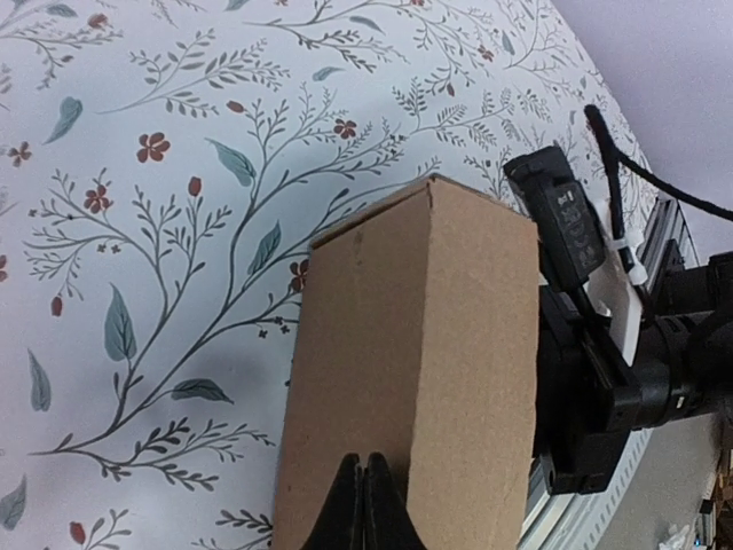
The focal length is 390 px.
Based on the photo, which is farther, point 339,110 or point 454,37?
point 454,37

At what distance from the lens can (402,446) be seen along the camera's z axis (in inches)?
3.65

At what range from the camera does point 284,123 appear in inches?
7.62

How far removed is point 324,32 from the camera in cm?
21.8

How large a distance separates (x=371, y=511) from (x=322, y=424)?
68 mm

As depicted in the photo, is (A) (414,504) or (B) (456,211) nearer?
(A) (414,504)

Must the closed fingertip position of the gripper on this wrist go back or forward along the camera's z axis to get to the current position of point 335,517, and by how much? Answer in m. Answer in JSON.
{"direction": "back", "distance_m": 0.028}

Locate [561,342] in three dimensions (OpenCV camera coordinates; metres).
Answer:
(0.085, 0.031, 0.151)

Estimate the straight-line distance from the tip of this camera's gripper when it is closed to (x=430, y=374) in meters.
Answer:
0.03

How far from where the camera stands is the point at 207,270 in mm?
163

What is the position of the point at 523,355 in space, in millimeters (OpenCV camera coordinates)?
(50, 27, 112)

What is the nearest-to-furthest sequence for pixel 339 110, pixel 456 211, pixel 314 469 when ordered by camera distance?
pixel 456 211 → pixel 314 469 → pixel 339 110

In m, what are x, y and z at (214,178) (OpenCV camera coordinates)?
(-0.070, -0.043, 0.172)

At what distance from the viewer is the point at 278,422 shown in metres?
0.17

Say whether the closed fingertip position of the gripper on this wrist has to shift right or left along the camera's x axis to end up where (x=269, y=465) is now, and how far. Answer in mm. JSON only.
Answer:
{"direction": "left", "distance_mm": 43}

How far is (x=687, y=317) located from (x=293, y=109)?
0.784ft

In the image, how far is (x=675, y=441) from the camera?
0.36 m

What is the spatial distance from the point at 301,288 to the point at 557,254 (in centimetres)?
11.3

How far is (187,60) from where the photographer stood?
0.17 meters

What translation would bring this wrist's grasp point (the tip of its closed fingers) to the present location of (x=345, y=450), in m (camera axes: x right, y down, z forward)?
(-0.006, 0.005, 0.022)

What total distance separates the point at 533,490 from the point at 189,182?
0.29m

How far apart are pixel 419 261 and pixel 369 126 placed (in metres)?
0.14

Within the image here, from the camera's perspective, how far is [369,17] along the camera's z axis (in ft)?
0.78

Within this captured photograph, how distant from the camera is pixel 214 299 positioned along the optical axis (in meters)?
0.16

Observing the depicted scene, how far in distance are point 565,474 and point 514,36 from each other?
0.38 meters

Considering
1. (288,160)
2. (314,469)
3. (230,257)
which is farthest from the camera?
(288,160)

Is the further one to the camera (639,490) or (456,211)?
(639,490)
